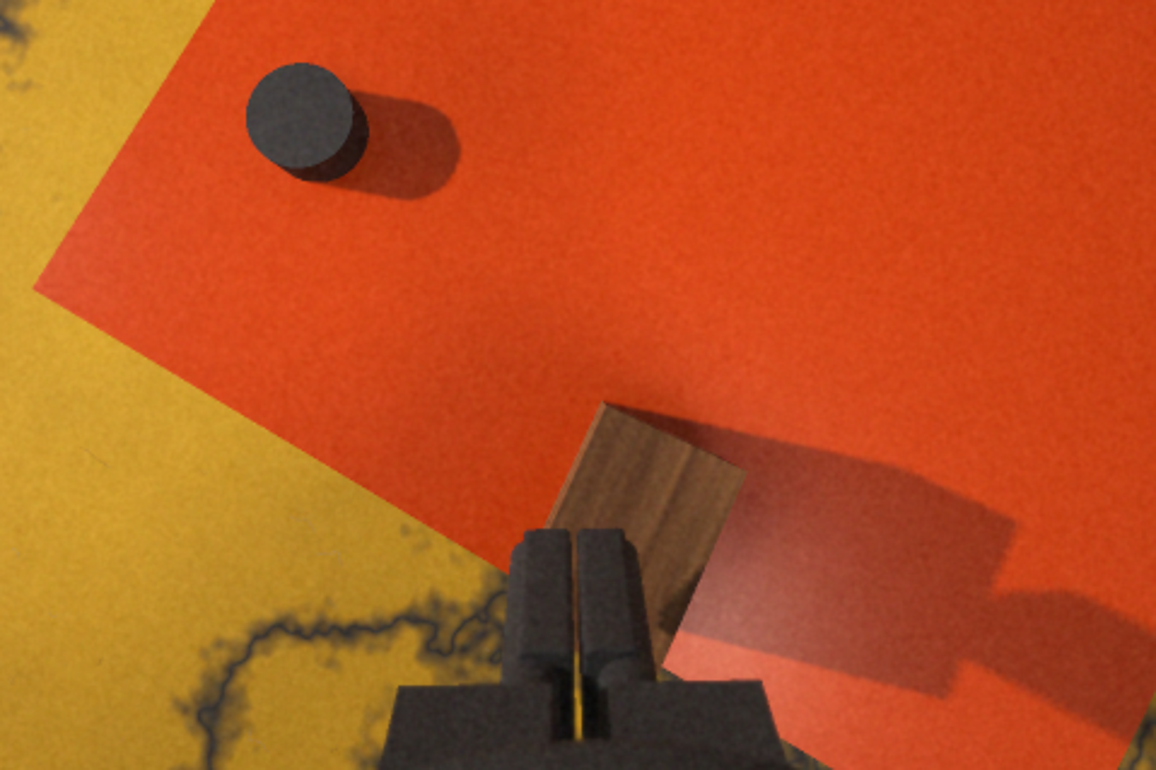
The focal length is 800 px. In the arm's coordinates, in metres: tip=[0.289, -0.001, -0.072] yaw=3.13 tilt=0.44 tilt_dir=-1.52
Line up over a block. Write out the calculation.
Block: pixel (652, 510)
Spot straight below the gripper: (575, 551)
Error right in the picture ≈ 0.014 m
Error up in the picture ≈ 0.007 m
Picture right, in the arm's axes = (cos(yaw), sin(yaw)) = (cos(3.13), sin(3.13)) = (-1.000, 0.012)
Picture up, in the arm's axes = (-sin(yaw), cos(yaw)) = (-0.012, -1.000)
Move = error right × picture right + error up × picture up = 0.014 × (-1.000, 0.012) + 0.007 × (-0.012, -1.000) = (-0.014, -0.007) m
Goal = tip + move = (0.289, -0.001) + (-0.014, -0.007) = (0.275, -0.008) m
Distance to move = √((-0.014)² + (-0.007)²) = 0.016 m
Lined up before the move (within 0.02 m)? 0.016 < 0.02, so yes
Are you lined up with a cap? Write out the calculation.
Cap: pixel (307, 121)
Spot straight below the gripper: (575, 551)
Error right in the picture ≈ -0.060 m
Error up in the picture ≈ 0.089 m
Picture right, in the arm's axes = (cos(yaw), sin(yaw)) = (cos(3.13), sin(3.13)) = (-1.000, 0.012)
Picture up, in the arm's axes = (-sin(yaw), cos(yaw)) = (-0.012, -1.000)
Move = error right × picture right + error up × picture up = -0.060 × (-1.000, 0.012) + 0.089 × (-0.012, -1.000) = (0.059, -0.090) m
Goal = tip + move = (0.289, -0.001) + (0.059, -0.090) = (0.348, -0.091) m
Distance to move = √(0.059² + (-0.090)²) = 0.108 m
Lined up (within 0.02 m)? 0.108 ≥ 0.02, so no
